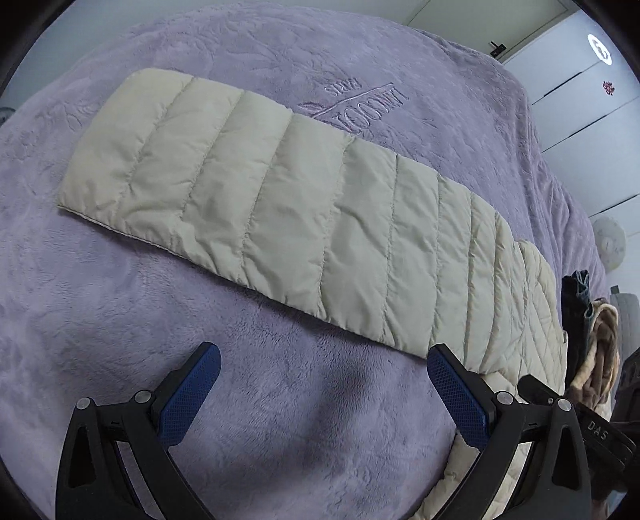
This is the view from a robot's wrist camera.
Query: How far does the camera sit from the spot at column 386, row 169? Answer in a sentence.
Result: Measured from the camera, the spot at column 386, row 169 is 5.9 inches away.
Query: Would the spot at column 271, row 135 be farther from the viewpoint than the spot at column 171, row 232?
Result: Yes
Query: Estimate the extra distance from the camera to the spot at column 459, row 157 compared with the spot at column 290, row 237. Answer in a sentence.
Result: Depth-wise, the spot at column 459, row 157 exceeds the spot at column 290, row 237 by 5.0 inches.
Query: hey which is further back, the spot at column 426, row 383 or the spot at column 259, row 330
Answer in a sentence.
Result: Of the spot at column 426, row 383 and the spot at column 259, row 330, the one farther from the camera is the spot at column 426, row 383.
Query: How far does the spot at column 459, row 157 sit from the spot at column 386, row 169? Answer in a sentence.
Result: Measured in 3D, the distance from the spot at column 386, row 169 to the spot at column 459, row 157 is 6.9 inches.
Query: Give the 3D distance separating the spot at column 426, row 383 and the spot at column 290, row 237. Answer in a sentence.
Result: Measured in 3D, the distance from the spot at column 426, row 383 to the spot at column 290, row 237 is 5.0 inches.
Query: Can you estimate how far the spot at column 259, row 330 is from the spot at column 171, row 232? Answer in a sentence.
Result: The segment joining the spot at column 171, row 232 and the spot at column 259, row 330 has a length of 2.5 inches.
